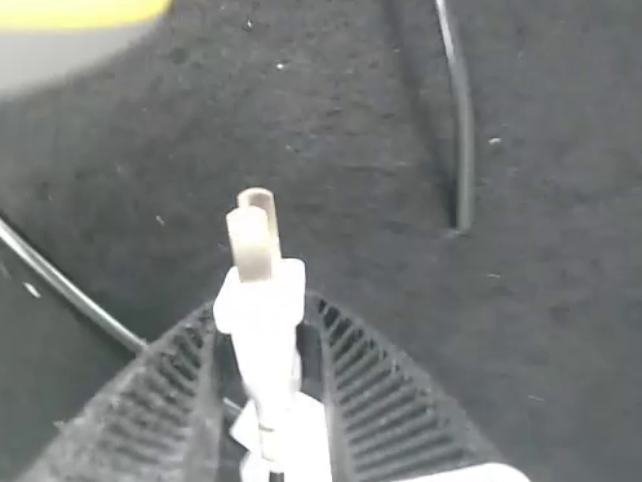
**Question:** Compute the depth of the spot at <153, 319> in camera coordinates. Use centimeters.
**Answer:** 16.9 cm

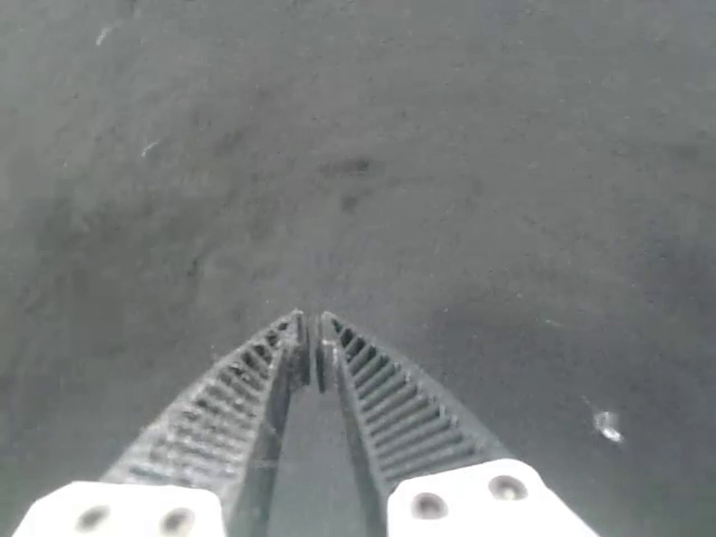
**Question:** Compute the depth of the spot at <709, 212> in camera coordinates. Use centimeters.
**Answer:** 18.5 cm

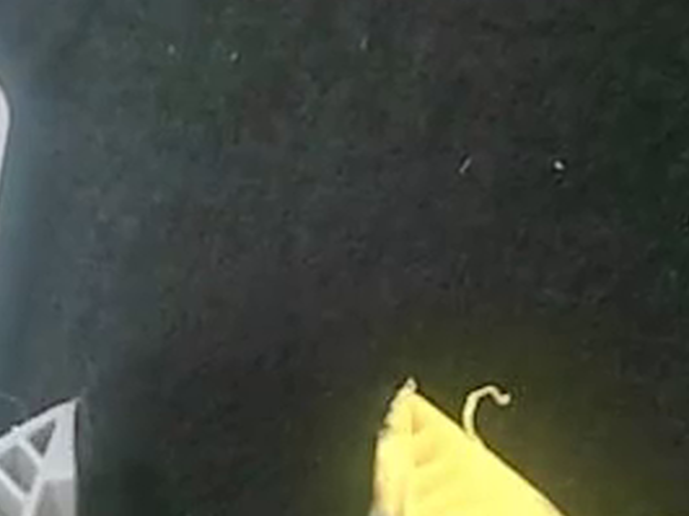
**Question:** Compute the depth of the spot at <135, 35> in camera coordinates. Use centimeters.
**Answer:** 13.0 cm

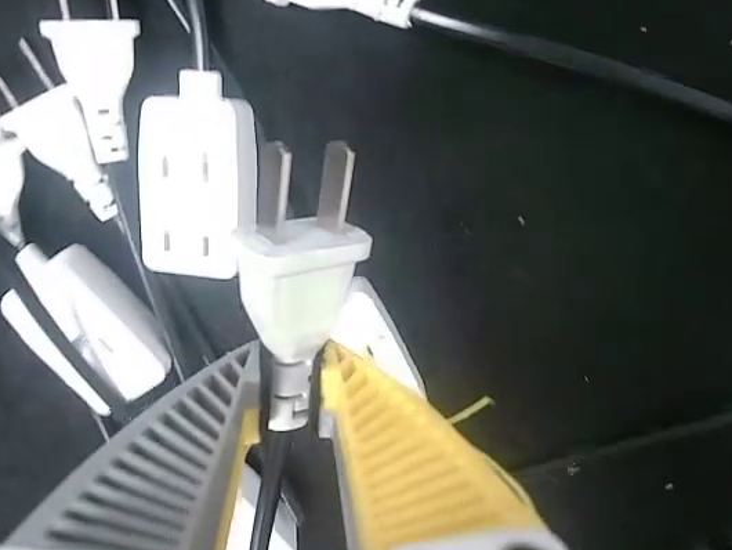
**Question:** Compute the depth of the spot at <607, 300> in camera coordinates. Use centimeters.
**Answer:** 20.9 cm

